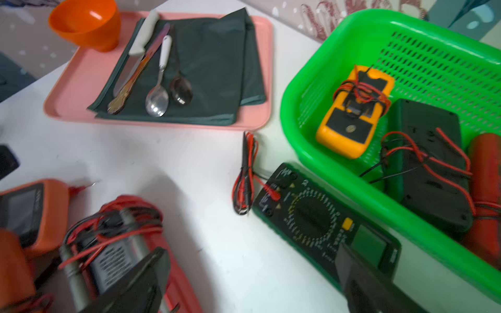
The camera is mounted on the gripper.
What does the yellow multimeter at pixel (345, 133) measure lengthwise in centimeters? Roughly is fine. Tell me briefly.
About 14 cm, I think.

Order the green basket at pixel (444, 68) and the red multimeter at pixel (44, 230) by distance to the camera: which is closest? Tell me briefly.
The nearer one is the red multimeter.

